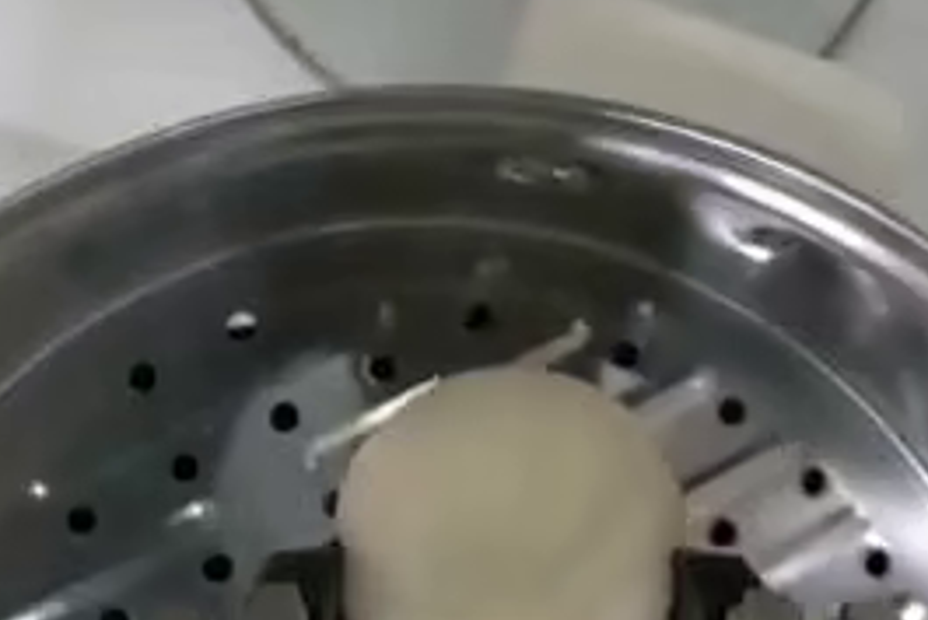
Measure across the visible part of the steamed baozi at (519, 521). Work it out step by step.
Actual size: about 6.9 cm
Edges: (337, 521), (684, 521)
Size in pixels = 684 - 337 = 347 px
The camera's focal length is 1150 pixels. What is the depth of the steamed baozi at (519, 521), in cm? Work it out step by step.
Depth = focal length * actual size / size in pixels = 1150 * 6.9 / 347 = 22.9 cm
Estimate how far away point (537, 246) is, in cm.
26.7
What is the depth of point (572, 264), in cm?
26.8
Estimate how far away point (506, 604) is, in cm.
21.8
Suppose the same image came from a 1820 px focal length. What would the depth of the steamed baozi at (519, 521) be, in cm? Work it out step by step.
Depth = focal length * actual size / size in pixels = 1820 * 6.9 / 347 = 36.2 cm
